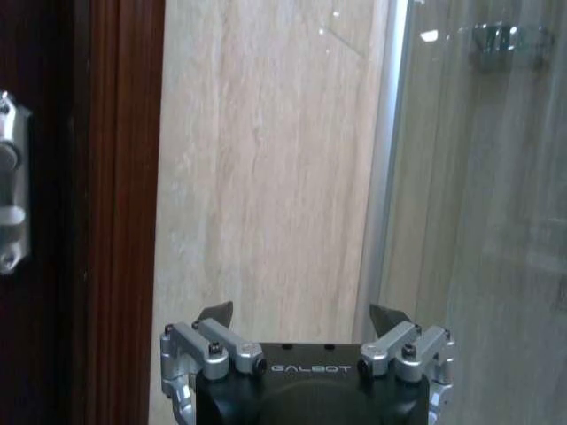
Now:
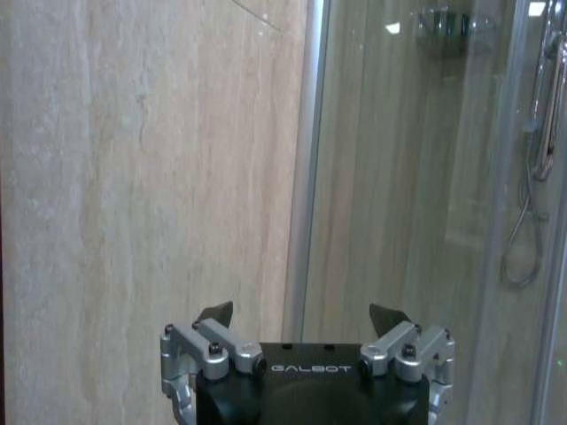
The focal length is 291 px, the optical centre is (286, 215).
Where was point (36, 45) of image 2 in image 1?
[182, 88]
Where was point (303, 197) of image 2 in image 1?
[378, 219]
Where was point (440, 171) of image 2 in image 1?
[538, 202]
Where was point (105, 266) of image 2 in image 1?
[221, 295]
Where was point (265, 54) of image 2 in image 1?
[351, 80]
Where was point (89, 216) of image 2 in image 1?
[211, 247]
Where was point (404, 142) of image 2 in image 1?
[494, 170]
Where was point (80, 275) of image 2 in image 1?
[201, 305]
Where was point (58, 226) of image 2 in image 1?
[188, 258]
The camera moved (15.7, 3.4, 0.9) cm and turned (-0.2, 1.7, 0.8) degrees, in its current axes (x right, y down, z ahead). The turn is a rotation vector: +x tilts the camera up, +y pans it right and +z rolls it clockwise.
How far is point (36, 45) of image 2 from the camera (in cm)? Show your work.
In image 1: (182, 88)
Lens distortion: small, but non-square pixels can throw off triangulation
Depth ≈ 34.9 cm
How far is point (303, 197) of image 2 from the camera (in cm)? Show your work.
In image 1: (378, 219)
Lens distortion: small
With the camera's turn undone = (378, 219) rotated by (0.2, -1.7, -0.8) degrees = (369, 217)
Shift in x = 369 - 303 = 66 px
Pixels from centre = 369 - 286 = 83 px
Depth = (focal length × move right - pixels from centre × move ahead) / shift = (291 × 15.7 - 83 × 0.9) / 66 = (4568.7 - 74.7) / 66 = 4494 / 66 = 68.1 cm
